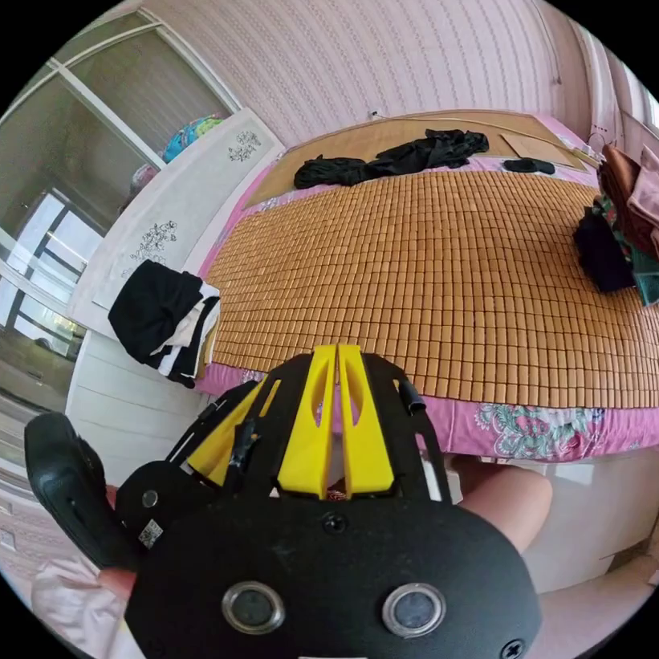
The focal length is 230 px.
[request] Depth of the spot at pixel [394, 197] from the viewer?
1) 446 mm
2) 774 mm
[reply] 2
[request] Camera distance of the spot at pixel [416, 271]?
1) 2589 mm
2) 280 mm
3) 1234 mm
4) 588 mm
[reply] 4
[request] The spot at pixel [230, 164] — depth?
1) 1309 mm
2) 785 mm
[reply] 1
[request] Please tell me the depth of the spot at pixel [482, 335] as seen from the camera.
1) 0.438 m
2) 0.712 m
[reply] 1
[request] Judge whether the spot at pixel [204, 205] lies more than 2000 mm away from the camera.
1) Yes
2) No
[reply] 2
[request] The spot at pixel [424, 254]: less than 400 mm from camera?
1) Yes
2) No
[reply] 2
